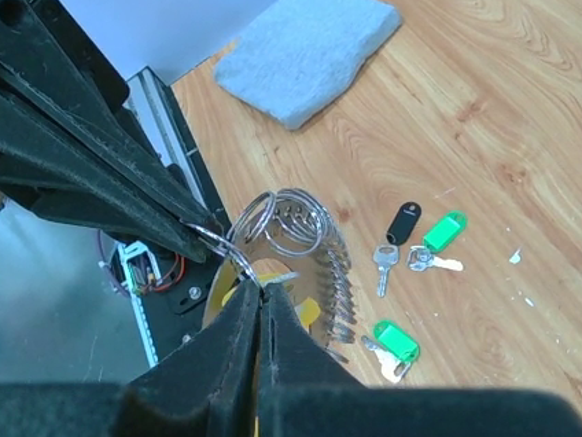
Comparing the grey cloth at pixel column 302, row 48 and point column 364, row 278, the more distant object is the grey cloth at pixel column 302, row 48.
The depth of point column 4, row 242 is 30.4in.
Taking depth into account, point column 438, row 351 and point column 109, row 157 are 15.4in apart.
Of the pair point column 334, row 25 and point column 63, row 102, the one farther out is point column 334, row 25.
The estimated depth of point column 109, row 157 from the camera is 5.8in.
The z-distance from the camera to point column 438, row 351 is 18.4in.
